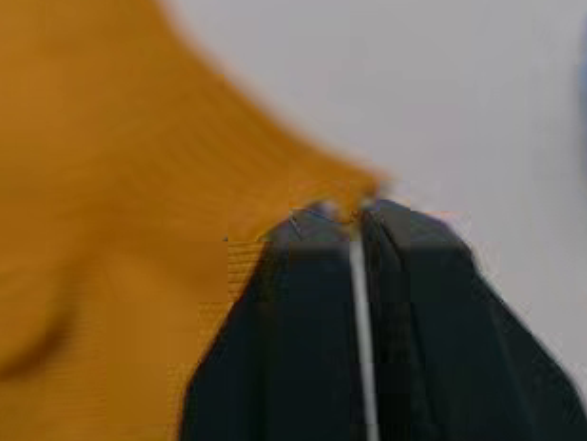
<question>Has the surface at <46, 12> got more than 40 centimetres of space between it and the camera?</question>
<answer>no</answer>
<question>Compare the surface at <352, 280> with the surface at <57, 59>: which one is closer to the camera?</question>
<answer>the surface at <352, 280></answer>
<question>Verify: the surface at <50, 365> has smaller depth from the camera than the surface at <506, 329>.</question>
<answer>no</answer>
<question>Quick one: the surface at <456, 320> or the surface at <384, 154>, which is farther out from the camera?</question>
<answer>the surface at <384, 154></answer>
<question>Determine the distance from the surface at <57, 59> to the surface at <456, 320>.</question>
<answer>14.1 centimetres</answer>
